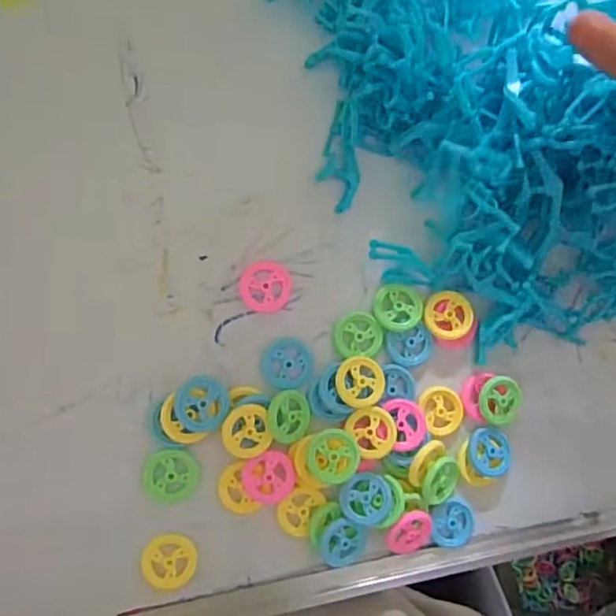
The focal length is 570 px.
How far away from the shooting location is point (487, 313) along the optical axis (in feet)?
1.127

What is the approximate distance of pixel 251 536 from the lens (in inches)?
12.87

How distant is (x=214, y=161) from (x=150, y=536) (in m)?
0.216

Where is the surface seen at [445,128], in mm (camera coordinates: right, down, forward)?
(78, -102, 321)

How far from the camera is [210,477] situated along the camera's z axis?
0.322 meters

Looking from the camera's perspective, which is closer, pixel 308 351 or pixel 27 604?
pixel 308 351

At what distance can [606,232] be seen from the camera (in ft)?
1.167

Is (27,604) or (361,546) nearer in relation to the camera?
(361,546)

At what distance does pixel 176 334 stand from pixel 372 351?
0.115 meters

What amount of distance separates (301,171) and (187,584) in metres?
0.247

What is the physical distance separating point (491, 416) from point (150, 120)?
0.880 feet

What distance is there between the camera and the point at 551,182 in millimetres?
315

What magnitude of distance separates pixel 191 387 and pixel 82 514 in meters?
0.181

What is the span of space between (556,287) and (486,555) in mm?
173

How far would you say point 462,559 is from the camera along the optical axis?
350 mm

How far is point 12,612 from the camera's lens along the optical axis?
38.2cm

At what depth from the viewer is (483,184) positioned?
1.059 ft

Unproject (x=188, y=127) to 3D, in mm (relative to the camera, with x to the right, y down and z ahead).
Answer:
(-69, -105, 329)

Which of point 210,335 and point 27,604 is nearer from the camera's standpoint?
point 210,335

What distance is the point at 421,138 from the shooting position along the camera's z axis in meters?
0.326

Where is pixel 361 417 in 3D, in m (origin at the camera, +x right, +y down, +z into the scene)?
(0.031, 0.064, 0.330)
